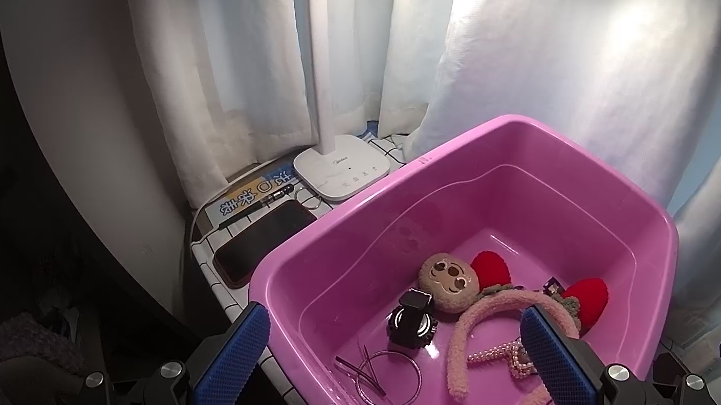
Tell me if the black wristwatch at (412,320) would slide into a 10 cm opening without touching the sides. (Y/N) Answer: Y
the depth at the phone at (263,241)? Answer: 43.3 cm
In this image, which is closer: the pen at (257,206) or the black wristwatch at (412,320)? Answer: The black wristwatch
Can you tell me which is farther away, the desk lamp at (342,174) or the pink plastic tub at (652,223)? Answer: The desk lamp
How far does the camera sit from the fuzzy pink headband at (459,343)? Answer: 32.2 cm
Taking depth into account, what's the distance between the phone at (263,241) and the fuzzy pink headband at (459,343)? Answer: 30.5 cm
